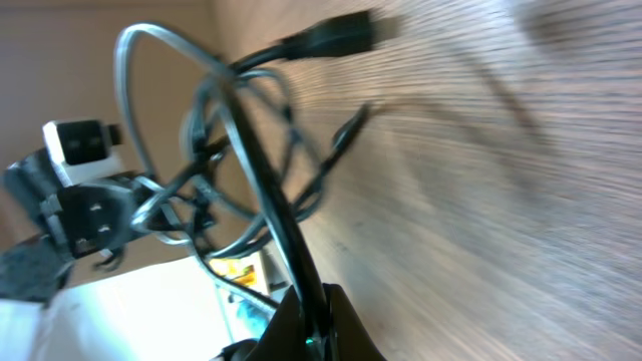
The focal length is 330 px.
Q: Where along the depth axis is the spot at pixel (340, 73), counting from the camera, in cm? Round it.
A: Roughly 27 cm from the viewpoint.
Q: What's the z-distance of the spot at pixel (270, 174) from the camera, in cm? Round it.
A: Close to 8 cm.
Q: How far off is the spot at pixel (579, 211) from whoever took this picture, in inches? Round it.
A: It's about 5 in away.
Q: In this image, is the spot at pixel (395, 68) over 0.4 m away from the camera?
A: no
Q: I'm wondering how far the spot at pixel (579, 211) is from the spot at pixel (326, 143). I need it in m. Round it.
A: Best guess: 0.23 m.
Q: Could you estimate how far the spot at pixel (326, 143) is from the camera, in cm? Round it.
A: 33 cm.
